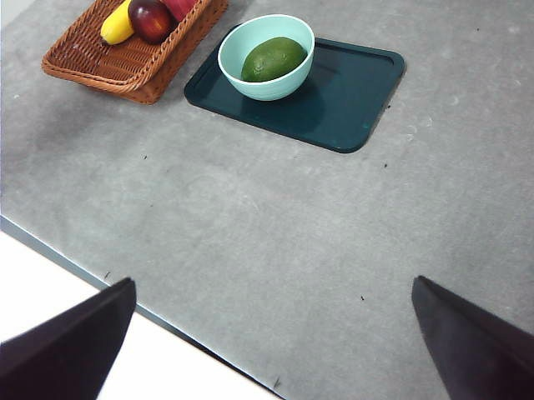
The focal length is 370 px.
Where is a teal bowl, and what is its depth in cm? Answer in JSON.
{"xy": [229, 50], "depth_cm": 48.3}
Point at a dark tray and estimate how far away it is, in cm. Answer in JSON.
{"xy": [350, 92], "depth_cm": 47.3}
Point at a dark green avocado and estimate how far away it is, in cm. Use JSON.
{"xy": [273, 58], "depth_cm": 46.2}
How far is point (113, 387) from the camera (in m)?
0.36
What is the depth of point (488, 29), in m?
0.48
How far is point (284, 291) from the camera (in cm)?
37.0
